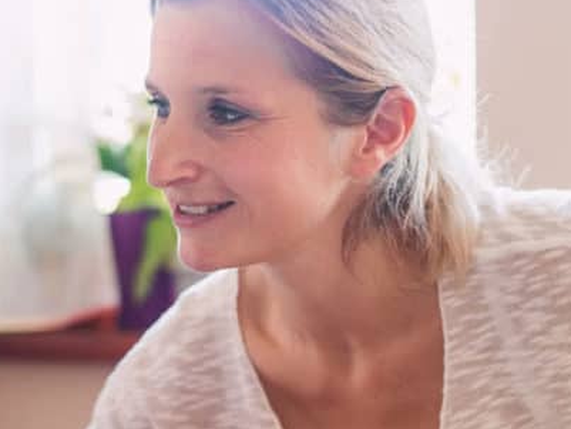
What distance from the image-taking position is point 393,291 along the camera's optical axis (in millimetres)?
1579

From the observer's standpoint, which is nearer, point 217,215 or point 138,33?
point 217,215

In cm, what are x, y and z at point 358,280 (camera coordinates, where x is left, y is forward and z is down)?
(-7, 158, 7)

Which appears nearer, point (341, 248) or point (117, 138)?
point (341, 248)

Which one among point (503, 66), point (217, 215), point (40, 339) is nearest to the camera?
point (217, 215)

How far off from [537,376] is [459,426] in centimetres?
9

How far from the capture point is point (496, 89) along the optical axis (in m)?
2.08

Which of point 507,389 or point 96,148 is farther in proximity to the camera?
point 96,148

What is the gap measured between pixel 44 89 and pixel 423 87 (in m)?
1.25

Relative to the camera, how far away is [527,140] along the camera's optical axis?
6.73 ft

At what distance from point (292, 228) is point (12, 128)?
1336mm

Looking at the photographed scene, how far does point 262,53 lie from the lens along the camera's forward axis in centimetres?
147

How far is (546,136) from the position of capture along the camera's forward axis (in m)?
2.03

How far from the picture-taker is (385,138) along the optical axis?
156cm

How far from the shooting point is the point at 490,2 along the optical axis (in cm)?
209

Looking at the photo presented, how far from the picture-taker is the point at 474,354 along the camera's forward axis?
60.0 inches

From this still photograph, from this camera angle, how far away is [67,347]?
8.48 ft

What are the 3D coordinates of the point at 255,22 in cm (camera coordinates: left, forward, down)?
(3, 148, -18)

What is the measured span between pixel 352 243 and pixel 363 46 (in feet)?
0.67

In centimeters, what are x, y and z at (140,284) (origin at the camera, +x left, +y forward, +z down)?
(24, 260, 12)

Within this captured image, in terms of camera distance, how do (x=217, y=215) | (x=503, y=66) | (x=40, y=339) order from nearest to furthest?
(x=217, y=215)
(x=503, y=66)
(x=40, y=339)

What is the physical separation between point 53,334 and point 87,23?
0.56 metres

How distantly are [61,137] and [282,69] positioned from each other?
1308 mm
